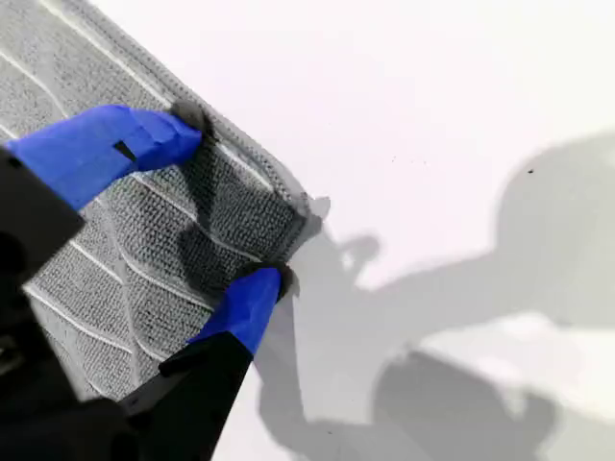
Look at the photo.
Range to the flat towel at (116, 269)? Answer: 15.4 cm
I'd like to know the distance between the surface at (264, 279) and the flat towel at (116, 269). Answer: 6.1 cm
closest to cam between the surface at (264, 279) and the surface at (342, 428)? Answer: The surface at (264, 279)
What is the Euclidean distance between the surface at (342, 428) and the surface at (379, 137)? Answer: 9.9 cm
